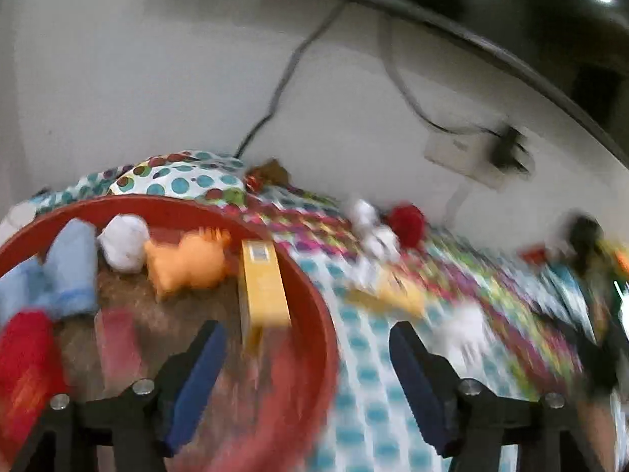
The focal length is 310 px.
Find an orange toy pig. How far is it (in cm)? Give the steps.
Location: (195, 262)
Edges: (184, 235), (196, 288)
Span in pixels = √((196 − 184)² + (288 − 235)²) = 54 px
Real span ≈ 4.9 cm
Depth = focal length × real span ÷ span in pixels = 310 × 4.9 ÷ 54 = 28.1 cm
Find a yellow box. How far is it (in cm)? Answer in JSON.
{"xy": [262, 296], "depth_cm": 23.5}
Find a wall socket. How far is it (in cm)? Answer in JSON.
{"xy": [463, 155], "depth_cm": 45.1}
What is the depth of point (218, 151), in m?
0.49
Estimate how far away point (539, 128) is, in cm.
40.3
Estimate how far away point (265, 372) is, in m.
0.24
